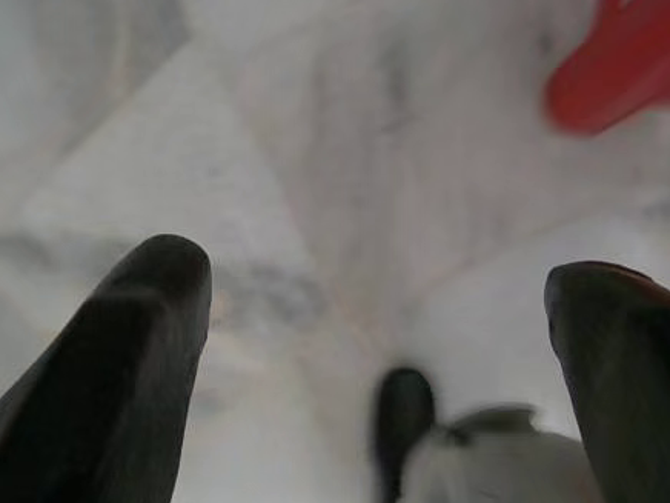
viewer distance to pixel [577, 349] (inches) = 3.7
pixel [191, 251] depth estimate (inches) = 4.0
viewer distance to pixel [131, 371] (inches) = 2.6
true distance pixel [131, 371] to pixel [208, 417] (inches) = 24.9
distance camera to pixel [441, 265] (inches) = 26.2
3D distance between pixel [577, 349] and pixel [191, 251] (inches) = 2.4
